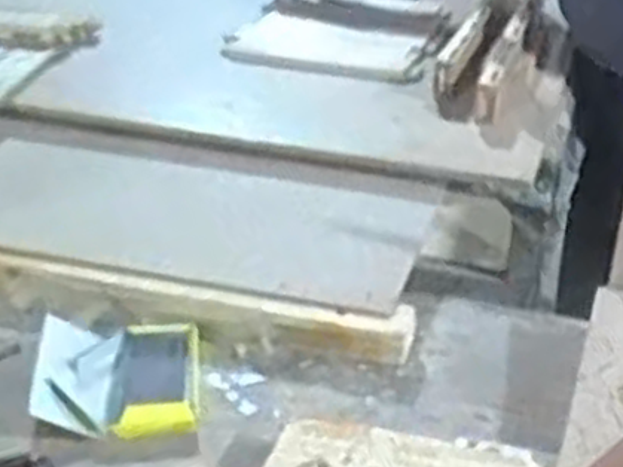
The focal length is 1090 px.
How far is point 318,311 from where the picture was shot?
0.931m

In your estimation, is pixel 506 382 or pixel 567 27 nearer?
pixel 506 382

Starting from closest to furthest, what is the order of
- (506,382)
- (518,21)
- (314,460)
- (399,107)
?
(314,460)
(506,382)
(399,107)
(518,21)

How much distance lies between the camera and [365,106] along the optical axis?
1195 mm

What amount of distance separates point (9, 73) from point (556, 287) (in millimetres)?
652

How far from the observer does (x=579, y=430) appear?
0.769m

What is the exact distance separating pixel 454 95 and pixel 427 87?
3.9cm

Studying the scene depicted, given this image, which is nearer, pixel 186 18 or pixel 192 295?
pixel 192 295

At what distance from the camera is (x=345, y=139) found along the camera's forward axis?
3.722 ft

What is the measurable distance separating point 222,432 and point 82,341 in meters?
0.158

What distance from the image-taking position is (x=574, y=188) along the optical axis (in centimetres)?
120.2

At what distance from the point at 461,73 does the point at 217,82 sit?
0.271 m

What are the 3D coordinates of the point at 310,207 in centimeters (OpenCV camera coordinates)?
(-0.1, -2.5, 106.2)

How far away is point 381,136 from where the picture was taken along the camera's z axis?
3.747 feet

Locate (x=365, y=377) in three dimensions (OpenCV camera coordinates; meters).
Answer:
(0.043, 0.116, 0.880)

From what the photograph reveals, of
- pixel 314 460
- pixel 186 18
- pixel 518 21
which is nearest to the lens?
pixel 314 460

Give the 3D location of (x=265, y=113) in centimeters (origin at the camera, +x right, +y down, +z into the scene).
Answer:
(-4.8, -12.6, 116.5)

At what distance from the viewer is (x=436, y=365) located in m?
0.897

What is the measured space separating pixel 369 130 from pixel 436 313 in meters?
0.262

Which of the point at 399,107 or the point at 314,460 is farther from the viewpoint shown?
the point at 399,107

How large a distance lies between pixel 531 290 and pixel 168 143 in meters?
0.438

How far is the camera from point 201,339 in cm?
91.7

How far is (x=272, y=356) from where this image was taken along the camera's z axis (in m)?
0.916
